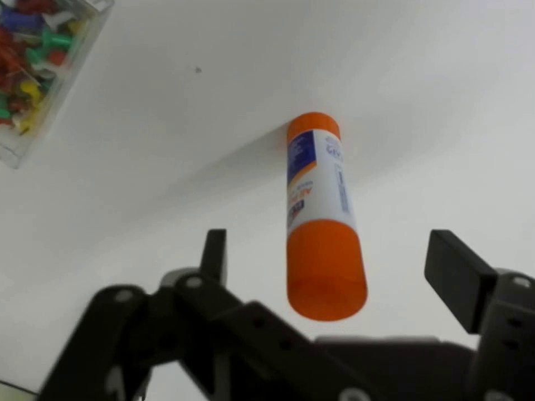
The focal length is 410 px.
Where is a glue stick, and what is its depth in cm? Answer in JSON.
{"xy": [324, 258], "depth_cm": 13.3}
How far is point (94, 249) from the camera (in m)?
0.279
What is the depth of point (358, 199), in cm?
23.6
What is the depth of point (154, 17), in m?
0.176
